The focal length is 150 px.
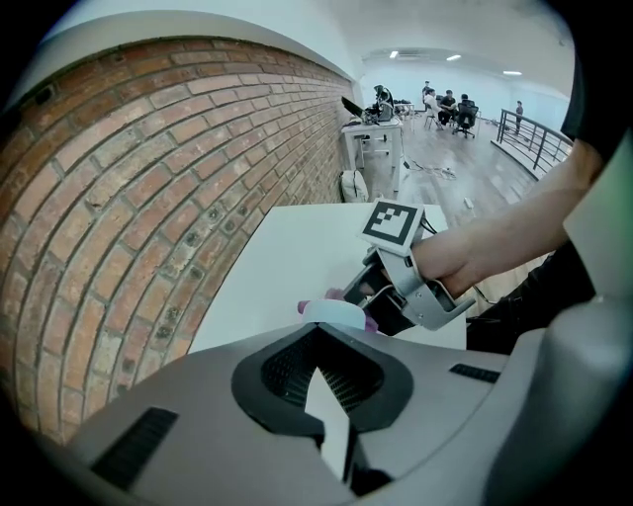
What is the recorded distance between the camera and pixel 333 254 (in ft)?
1.272

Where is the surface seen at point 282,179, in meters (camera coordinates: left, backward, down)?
(0.152, -0.653, -0.342)

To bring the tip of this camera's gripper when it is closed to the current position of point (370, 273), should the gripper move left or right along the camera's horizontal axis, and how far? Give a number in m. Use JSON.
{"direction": "right", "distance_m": 0.058}

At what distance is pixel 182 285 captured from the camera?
30.5 centimetres

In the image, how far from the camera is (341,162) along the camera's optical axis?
1548 millimetres

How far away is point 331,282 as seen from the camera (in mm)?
345

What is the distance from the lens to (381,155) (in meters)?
2.525

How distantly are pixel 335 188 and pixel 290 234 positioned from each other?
3.640 feet

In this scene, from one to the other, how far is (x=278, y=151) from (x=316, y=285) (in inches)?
24.36

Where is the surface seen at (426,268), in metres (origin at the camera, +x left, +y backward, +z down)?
(-0.115, -0.133, 0.017)

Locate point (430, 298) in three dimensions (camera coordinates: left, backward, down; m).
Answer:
(-0.120, -0.129, 0.049)

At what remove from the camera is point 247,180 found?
0.475 meters

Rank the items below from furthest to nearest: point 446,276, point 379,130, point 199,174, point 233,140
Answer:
point 379,130, point 233,140, point 199,174, point 446,276

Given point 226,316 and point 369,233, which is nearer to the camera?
point 369,233

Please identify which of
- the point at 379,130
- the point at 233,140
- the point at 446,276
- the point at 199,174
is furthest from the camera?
the point at 379,130

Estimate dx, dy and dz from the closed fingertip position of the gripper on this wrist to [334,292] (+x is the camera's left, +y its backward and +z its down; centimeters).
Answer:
(-2.5, -12.8, 1.2)

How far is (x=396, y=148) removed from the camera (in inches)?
55.79

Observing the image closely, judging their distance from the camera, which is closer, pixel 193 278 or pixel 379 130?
pixel 193 278

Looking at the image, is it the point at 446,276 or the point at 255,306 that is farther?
the point at 255,306

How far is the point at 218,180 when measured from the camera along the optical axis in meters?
0.375

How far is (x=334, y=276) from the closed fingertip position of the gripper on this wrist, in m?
0.246

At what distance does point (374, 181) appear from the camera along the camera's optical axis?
204.9cm

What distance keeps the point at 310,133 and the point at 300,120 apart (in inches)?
5.44

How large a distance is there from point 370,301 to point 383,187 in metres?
2.209

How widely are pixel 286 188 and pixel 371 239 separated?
2.073ft

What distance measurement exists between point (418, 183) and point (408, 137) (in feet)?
7.872

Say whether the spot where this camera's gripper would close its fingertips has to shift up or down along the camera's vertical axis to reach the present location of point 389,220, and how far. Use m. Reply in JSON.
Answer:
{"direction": "up", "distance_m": 0.090}
